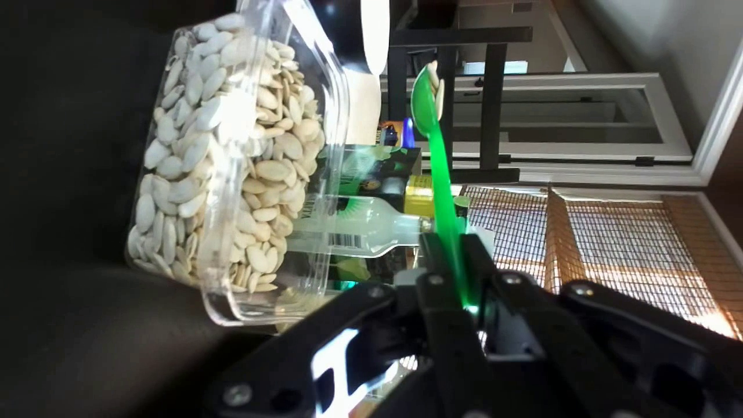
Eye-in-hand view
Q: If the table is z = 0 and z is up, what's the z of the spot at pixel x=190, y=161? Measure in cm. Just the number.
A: 3.4
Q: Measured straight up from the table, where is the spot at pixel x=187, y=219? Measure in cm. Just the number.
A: 3.6
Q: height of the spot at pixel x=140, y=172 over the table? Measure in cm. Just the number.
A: 0.0
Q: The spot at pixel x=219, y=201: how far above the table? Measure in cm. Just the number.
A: 4.9
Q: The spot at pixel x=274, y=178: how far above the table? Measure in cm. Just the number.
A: 4.9
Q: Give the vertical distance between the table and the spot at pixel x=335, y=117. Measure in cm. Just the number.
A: 6.0
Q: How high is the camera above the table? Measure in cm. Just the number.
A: 17.3
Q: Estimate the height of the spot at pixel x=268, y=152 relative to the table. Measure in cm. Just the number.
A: 4.8
